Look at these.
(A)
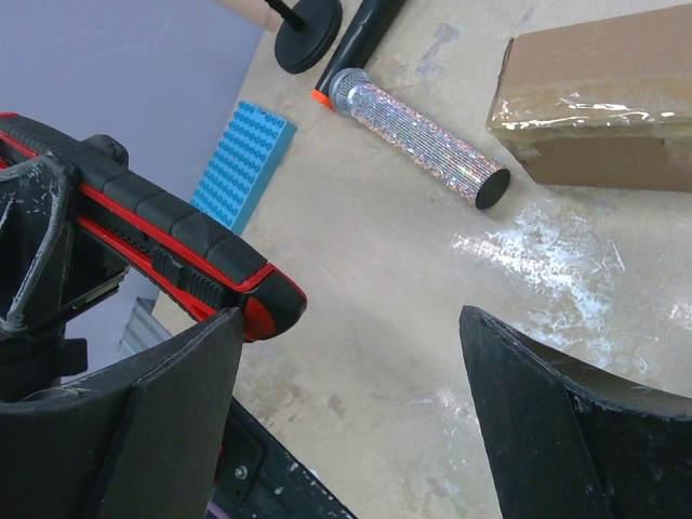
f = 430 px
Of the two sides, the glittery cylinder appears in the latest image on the right.
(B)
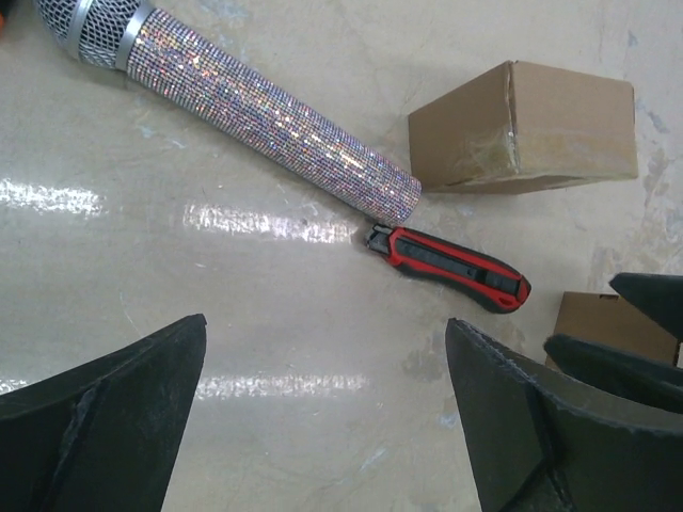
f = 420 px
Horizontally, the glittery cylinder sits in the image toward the left.
